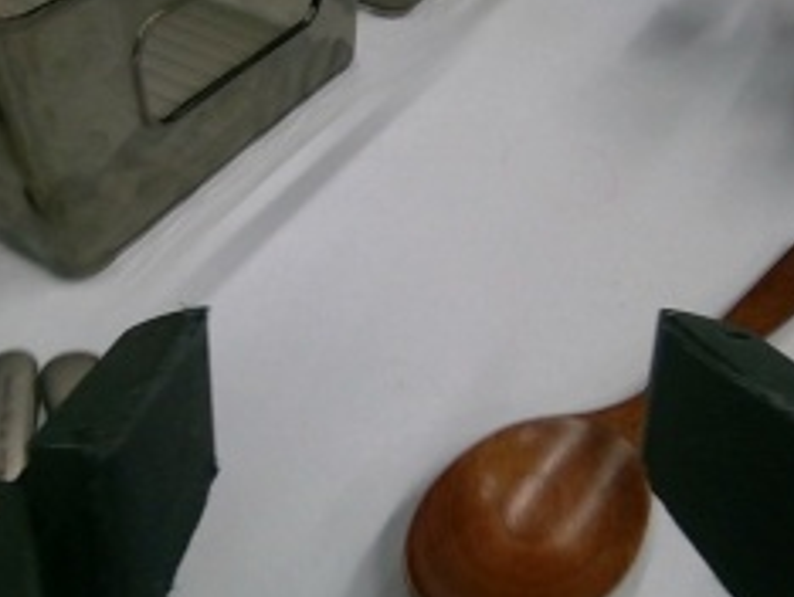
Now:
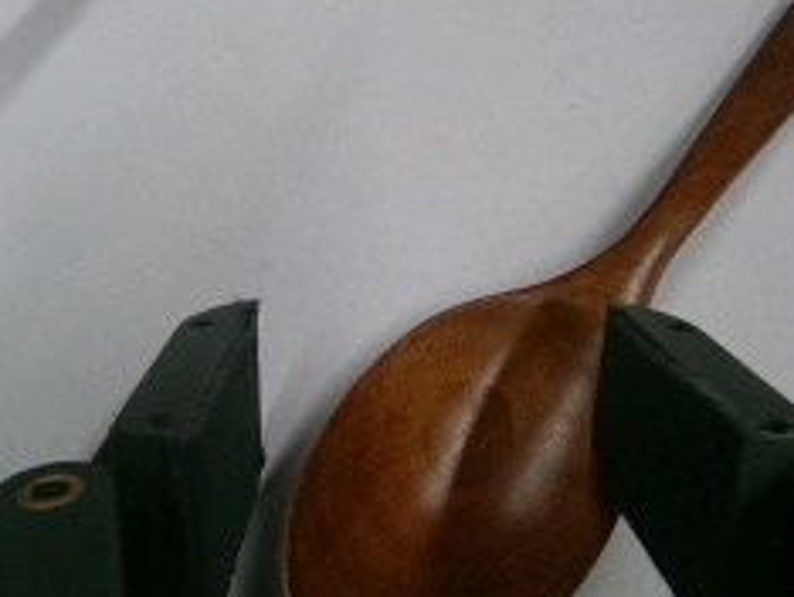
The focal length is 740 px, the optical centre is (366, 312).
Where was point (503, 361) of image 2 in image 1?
[556, 459]
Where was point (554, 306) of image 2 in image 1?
[595, 429]
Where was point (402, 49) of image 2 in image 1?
[503, 255]
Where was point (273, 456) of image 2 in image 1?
[396, 505]
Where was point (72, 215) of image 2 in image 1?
[278, 338]
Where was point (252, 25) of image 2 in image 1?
[403, 232]
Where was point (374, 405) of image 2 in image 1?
[470, 469]
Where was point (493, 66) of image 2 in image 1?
[567, 272]
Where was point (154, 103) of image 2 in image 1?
[335, 275]
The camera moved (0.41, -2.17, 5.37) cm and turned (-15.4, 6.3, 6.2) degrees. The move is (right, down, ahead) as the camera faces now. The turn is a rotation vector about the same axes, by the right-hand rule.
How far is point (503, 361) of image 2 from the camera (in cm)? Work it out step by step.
Match in image 1: (556, 459)
Lens distortion: small
With the camera's turn undone = (556, 459) rotated by (15.4, -6.3, -6.2) degrees = (473, 241)
Disparity in y = 241 − 361 = -120 px
Pixels from centre = 241 − 312 = -71 px
Depth = (focal length × move down − pixels from centre × move ahead) / disparity = (740 × (-2.17) − (-71) × 5.37) / (-120) = (-1605.8 − (-381.27)) / (-120) = -1224.53 / (-120) = 10.2 cm
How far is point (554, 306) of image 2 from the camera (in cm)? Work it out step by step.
Match in image 1: (595, 429)
Lens distortion: small
With the camera's turn undone = (595, 429) rotated by (15.4, -6.3, -6.2) degrees = (508, 208)
Disparity in y = 208 − 306 = -98 px
Pixels from centre = 208 − 312 = -104 px
Depth = (focal length × move down − pixels from centre × move ahead) / disparity = (740 × (-2.17) − (-104) × 5.37) / (-98) = (-1605.8 − (-558.48)) / (-98) = -1047.32 / (-98) = 10.7 cm
